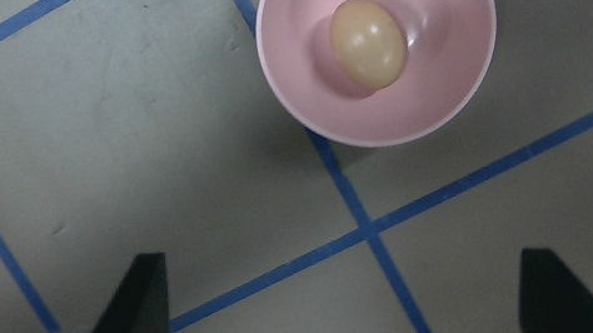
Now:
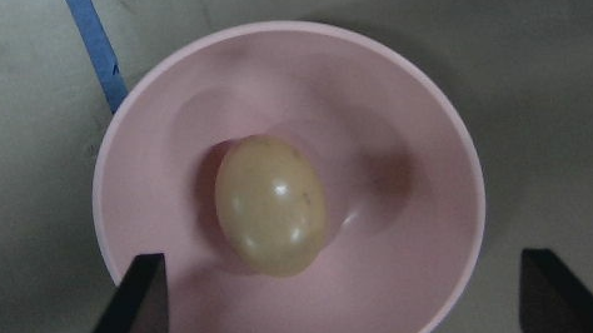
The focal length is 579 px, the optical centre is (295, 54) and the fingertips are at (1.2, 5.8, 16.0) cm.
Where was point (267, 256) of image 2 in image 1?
[373, 75]
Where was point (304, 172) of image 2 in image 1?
[386, 17]
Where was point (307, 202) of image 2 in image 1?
[391, 37]
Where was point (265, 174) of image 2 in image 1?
[365, 20]
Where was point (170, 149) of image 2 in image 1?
[291, 27]
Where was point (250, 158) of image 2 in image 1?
[353, 9]
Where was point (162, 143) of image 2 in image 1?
[286, 22]
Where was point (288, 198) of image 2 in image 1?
[380, 35]
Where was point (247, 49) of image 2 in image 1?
out of view
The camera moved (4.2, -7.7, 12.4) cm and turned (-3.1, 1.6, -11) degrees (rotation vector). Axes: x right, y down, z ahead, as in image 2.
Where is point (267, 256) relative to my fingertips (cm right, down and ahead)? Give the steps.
Match in image 1: (373, 75)
Lens distortion: small
Without the rotation = (373, 75) rotated by (3.1, -1.6, 11) degrees = (354, 57)
Shift in y = 57 - 256 = -199 px
Pixels from centre = 57 - 54 = 3 px
Depth = (focal length * move down - pixels from centre * move ahead) / shift = (579 * (-7.7) - 3 * 12.4) / (-199) = (-4458.3 - 37.2) / (-199) = -4495.5 / (-199) = 22.6 cm
Right of the camera = (x - centre x) * depth / focal length = (267 - 295) * 22.6 / 579 = -1.1 cm
Down from the camera = (y - centre y) * depth / focal length = (256 - 54) * 22.6 / 579 = 7.9 cm
From the fingertips = (right, down, depth) - fingertips = (-1.1, 7.9, 22.6) - (1.2, 5.8, 16.0) = (-2.3, 2.1, 6.6) cm
Between the fingers? no
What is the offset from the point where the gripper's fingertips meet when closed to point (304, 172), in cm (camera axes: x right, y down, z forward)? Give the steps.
Match in image 1: (386, 17)
Lens distortion: small
Without the rotation = (386, 17) rotated by (3.1, -1.6, 11) degrees = (378, 2)
Shift in y = 2 - 172 = -170 px
Pixels from centre = 2 - 54 = -52 px
Depth = (focal length * move down - pixels from centre * move ahead) / shift = (579 * (-7.7) - (-52) * 12.4) / (-170) = (-4458.3 - (-644.8)) / (-170) = -3813.5 / (-170) = 22.4 cm
Right of the camera = (x - centre x) * depth / focal length = (304 - 295) * 22.4 / 579 = 0.3 cm
Down from the camera = (y - centre y) * depth / focal length = (172 - 54) * 22.4 / 579 = 4.6 cm
From the fingertips = (right, down, depth) - fingertips = (0.3, 4.6, 22.4) - (1.2, 5.8, 16.0) = (-0.9, -1.2, 6.4) cm
Between the fingers? no
